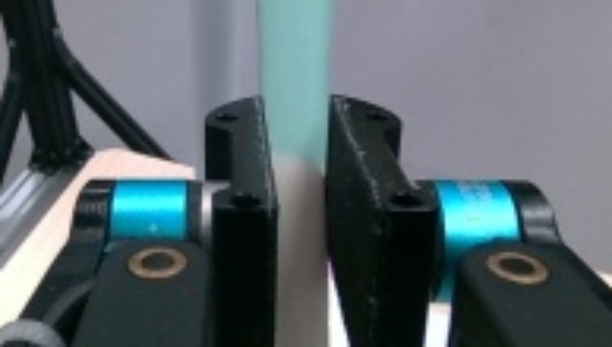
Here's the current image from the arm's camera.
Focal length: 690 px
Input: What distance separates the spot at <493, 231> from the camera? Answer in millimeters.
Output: It's 86 millimeters away.
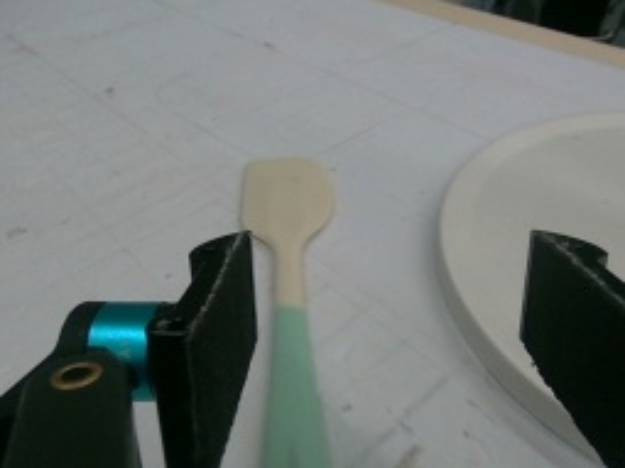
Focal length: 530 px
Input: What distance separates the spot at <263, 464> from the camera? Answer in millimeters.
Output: It's 152 millimeters away.
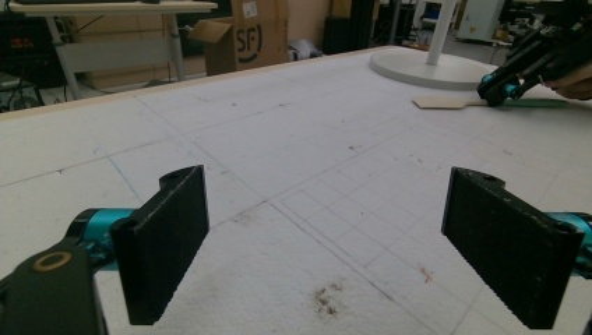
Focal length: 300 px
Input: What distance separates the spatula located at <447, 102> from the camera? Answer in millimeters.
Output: It's 386 millimeters away.
